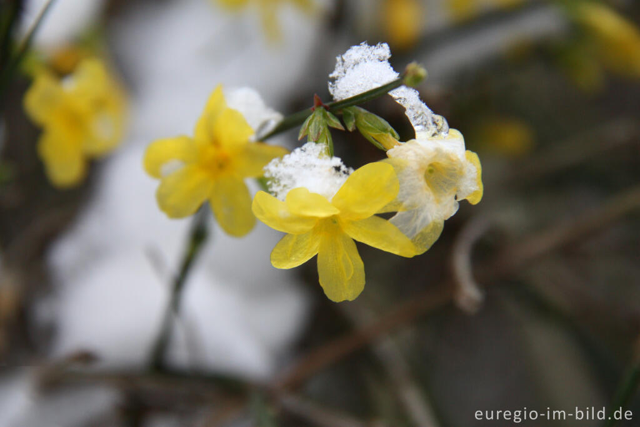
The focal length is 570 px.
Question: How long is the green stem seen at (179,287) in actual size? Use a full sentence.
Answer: At full length, the green stem seen at (179,287) measures close to 0.036 meters.

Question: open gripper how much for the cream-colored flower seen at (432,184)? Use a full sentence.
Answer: To grasp the cream-colored flower seen at (432,184), the gripper must open about 0.018 meters.

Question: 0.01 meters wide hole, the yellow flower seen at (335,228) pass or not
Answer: no

